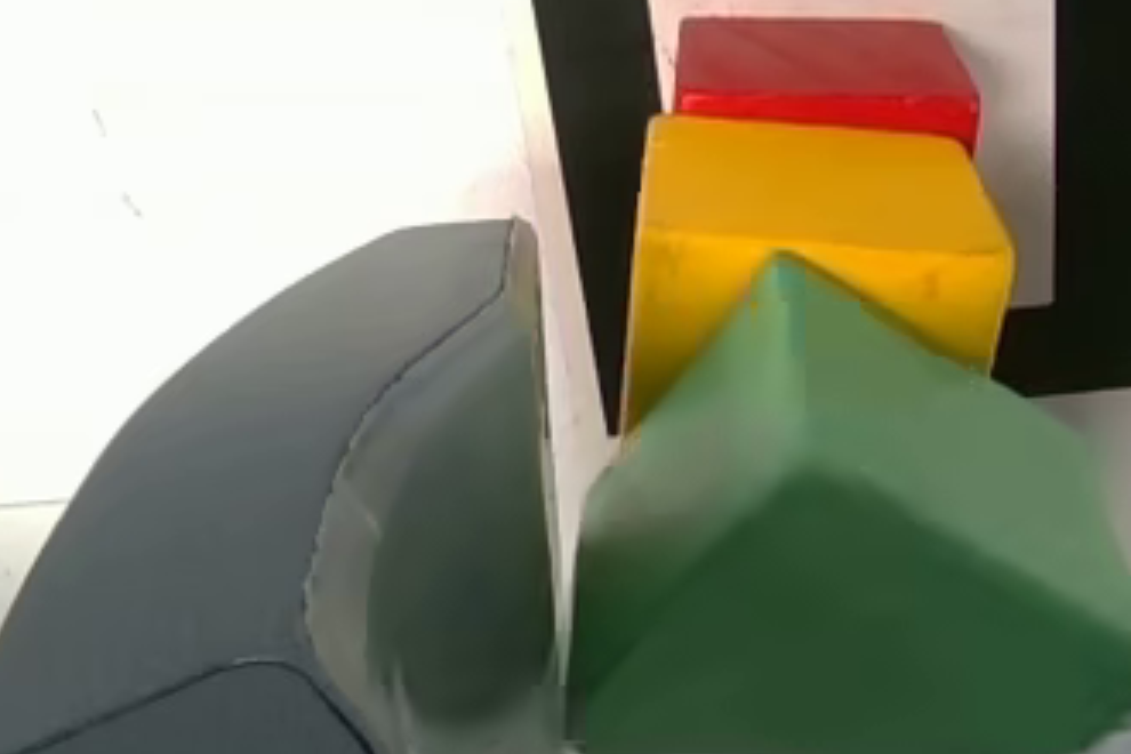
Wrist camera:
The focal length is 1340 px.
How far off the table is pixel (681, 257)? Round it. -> It's 8 cm up.
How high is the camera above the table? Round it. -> It's 21 cm up.
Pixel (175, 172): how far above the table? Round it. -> Its height is 0 cm.
